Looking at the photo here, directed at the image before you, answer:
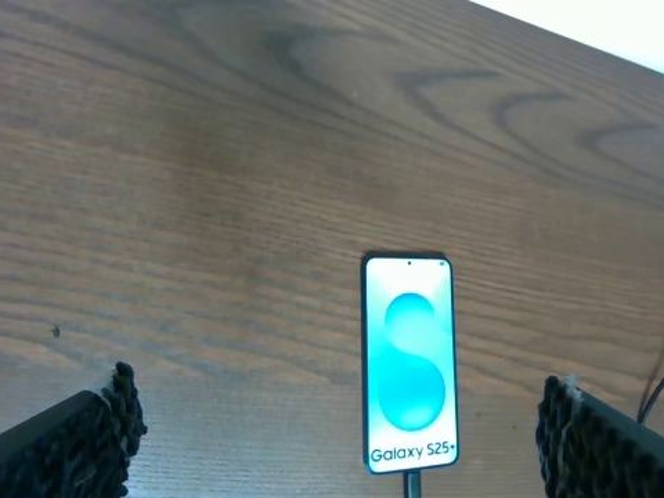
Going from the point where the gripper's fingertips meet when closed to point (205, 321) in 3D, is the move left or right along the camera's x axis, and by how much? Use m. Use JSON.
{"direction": "left", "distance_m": 0.086}

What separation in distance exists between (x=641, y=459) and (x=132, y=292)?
0.939 feet

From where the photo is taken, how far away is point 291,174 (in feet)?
1.10

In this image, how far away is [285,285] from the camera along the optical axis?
322 mm

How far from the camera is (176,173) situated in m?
0.31

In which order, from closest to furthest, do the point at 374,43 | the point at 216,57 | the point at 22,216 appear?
1. the point at 22,216
2. the point at 216,57
3. the point at 374,43

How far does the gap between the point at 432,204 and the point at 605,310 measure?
0.20 m

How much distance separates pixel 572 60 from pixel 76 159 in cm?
45.2

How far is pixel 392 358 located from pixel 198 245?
6.30 inches

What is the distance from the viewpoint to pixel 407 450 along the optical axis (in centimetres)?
32.3

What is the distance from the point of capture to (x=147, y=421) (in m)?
0.28

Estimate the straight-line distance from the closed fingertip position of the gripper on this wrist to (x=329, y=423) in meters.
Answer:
0.24

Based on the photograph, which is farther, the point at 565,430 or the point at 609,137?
the point at 609,137

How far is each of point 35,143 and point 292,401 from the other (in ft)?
0.78

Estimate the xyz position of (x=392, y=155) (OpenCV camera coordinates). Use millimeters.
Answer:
(49, -75, 363)

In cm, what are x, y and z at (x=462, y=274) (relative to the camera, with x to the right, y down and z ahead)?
(10.8, 2.1, 36.8)

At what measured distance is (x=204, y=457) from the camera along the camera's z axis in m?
0.29

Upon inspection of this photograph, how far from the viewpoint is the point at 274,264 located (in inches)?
12.66

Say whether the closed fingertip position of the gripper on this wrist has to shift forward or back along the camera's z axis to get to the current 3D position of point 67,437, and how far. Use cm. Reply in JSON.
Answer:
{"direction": "back", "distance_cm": 2.2}

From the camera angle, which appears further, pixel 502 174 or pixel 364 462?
pixel 502 174

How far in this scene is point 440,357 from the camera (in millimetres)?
341

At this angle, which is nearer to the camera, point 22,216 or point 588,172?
point 22,216

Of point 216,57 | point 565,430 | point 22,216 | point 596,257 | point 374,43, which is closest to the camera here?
point 565,430

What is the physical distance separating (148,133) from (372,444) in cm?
26.6

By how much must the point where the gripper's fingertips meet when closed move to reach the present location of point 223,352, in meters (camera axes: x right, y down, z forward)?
(-0.074, 0.035, 0.208)

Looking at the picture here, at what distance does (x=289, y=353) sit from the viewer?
1.038 ft

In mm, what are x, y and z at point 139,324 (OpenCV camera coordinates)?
(-123, 48, 290)
